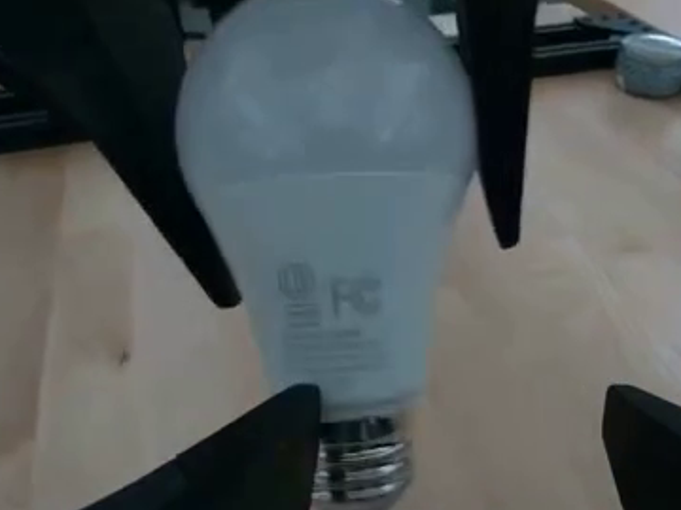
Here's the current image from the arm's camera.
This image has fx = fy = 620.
gripper approach offset of the bulb at (x=326, y=121) ... 1 cm
tool-frame planar TCP move to the bulb at (x=326, y=121) ... left: 2 cm, then up: 5 cm
